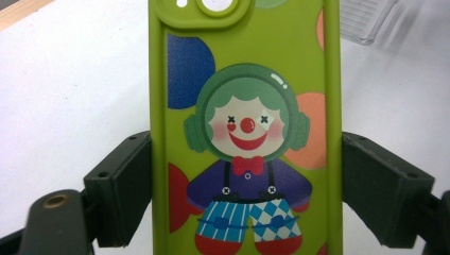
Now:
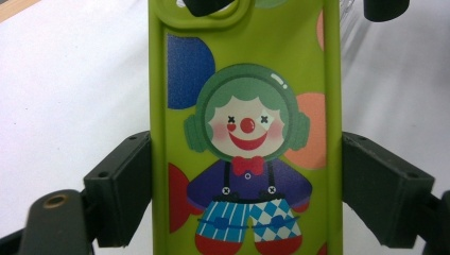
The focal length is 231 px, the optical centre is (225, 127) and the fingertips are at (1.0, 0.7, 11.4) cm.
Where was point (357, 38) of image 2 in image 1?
[401, 31]
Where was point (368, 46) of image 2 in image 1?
[413, 38]
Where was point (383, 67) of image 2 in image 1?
[429, 60]
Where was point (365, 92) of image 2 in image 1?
[410, 85]
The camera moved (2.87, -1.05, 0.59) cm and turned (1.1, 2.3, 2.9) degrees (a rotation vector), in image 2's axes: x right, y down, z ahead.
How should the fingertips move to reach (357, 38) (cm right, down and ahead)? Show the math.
Match in image 1: (401, 31)
Lens distortion: small
Corrected for the turn = (401, 31) rotated by (-1.1, -2.3, -2.9) degrees = (381, 31)
Disparity in x = 381 − 357 = 24 px
Pixels from centre = 381 − 225 = 156 px
Depth = (focal length × move right − pixels from centre × move ahead) / disparity = (231 × 2.87 − 156 × 0.59) / 24 = (662.97 − 92.04) / 24 = 570.93 / 24 = 23.8 cm
Right of the camera ≈ 13.7 cm
Down from the camera ≈ -9.3 cm
Offset = (right, down, depth) − fingertips = (13.7, -9.3, 23.8) − (1.0, 0.7, 11.4) = (12.7, -10.0, 12.4) cm
Between the fingers? no
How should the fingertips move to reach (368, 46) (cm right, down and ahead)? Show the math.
Match in image 1: (413, 38)
Lens distortion: small
Corrected for the turn = (413, 38) rotated by (-1.1, -2.3, -2.9) degrees = (392, 37)
Disparity in x = 392 − 368 = 24 px
Pixels from centre = 392 − 225 = 167 px
Depth = (focal length × move right − pixels from centre × move ahead) / disparity = (231 × 2.87 − 167 × 0.59) / 24 = (662.97 − 98.53) / 24 = 564.44 / 24 = 23.5 cm
Right of the camera ≈ 14.8 cm
Down from the camera ≈ -8.4 cm
Offset = (right, down, depth) − fingertips = (14.8, -8.4, 23.5) − (1.0, 0.7, 11.4) = (13.8, -9.1, 12.1) cm
Between the fingers? no
